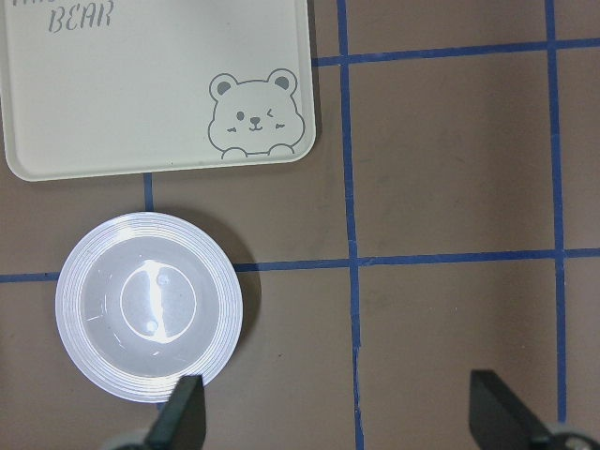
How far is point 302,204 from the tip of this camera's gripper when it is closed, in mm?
366

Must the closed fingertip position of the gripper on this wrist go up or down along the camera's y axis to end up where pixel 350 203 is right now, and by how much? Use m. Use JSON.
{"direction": "up", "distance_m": 0.085}

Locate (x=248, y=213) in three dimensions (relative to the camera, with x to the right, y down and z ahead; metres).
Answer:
(-0.063, -0.016, 0.521)

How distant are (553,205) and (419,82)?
211 mm

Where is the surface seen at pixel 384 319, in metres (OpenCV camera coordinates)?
(0.099, 0.110, 0.519)

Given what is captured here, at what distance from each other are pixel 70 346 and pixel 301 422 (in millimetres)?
288

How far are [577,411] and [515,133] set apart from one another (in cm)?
33.6

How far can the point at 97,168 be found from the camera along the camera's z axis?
0.527m

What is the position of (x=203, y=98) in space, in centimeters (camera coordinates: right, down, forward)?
(-11.5, -15.1, 51.5)

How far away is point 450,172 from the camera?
19.92 inches

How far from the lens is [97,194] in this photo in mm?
529

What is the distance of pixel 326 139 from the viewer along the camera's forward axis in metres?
0.511

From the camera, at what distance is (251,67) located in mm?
510

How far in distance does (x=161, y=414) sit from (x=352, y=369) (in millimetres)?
432

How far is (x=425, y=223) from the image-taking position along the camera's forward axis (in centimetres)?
51.1

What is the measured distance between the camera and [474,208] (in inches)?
19.94

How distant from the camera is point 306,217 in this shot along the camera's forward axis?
518 mm

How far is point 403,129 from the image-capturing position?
1.661ft

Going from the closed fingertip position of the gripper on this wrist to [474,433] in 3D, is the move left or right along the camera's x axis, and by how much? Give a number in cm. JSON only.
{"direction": "right", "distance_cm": 4.5}

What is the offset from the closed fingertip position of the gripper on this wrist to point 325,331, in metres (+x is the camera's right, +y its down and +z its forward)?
(0.017, 0.068, 0.363)

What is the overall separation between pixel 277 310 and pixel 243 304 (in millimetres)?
43

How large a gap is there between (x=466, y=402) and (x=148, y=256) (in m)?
0.416
